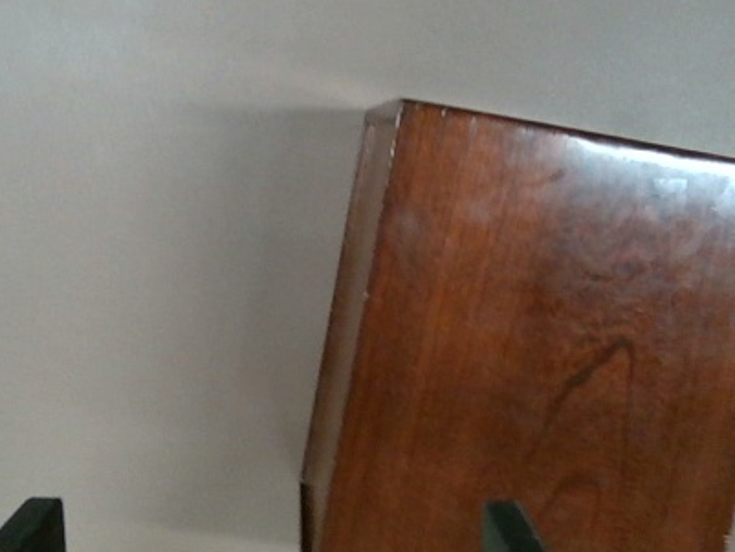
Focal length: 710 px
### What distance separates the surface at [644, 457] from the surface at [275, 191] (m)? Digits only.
0.346

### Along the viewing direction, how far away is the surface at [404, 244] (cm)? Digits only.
40.7

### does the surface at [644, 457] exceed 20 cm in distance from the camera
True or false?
True

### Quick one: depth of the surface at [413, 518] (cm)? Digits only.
44.1

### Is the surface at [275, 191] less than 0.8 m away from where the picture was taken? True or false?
True

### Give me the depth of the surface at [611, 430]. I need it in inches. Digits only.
17.4

